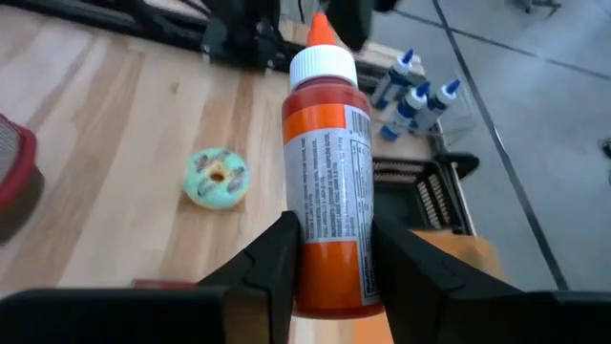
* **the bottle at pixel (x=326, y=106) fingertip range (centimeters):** 4.1
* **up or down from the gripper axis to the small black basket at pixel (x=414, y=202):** down
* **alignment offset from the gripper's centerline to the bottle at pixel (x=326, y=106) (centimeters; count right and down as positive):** [-0.4, -4.0]
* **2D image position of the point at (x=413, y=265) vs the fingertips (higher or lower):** lower
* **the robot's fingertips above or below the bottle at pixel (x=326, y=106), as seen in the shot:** below
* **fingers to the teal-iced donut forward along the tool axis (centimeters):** 26.2
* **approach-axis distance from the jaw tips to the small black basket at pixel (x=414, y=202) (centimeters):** 35.0
